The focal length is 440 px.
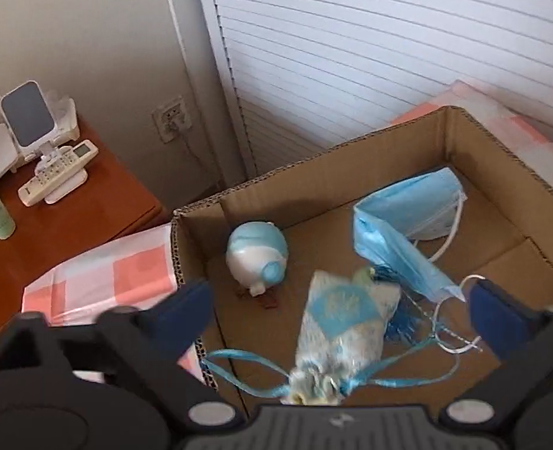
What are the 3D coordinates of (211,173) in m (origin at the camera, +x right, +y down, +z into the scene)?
(-0.172, -0.131, 1.137)

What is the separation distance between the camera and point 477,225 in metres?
0.326

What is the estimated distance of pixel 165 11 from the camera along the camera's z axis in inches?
31.99

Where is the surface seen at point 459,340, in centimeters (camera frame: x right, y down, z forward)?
(12.1, 8.1, 27.2)

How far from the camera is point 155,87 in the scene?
0.903 metres

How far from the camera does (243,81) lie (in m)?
0.910

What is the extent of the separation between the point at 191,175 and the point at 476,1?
83.0 centimetres

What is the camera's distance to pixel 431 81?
0.522 metres

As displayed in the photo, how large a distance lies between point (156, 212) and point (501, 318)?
0.476 metres

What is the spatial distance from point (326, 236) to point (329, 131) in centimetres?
46.2

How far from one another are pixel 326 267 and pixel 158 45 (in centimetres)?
71.7

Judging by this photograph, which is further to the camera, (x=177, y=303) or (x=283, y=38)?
(x=283, y=38)

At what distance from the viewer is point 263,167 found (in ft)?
3.570

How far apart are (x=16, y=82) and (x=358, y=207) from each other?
2.374ft

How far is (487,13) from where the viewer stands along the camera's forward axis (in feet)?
1.292

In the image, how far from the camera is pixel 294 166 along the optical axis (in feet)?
1.081

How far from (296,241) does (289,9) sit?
18.10 inches

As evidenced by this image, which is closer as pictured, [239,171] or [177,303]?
[177,303]

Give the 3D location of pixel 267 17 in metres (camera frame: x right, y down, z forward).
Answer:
(-0.024, -0.357, 0.703)

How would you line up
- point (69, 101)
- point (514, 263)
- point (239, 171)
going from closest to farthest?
point (514, 263), point (69, 101), point (239, 171)

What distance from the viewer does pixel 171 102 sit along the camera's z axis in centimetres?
94.9

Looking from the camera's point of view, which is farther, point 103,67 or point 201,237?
point 103,67

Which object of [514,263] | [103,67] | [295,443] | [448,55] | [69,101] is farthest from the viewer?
[103,67]
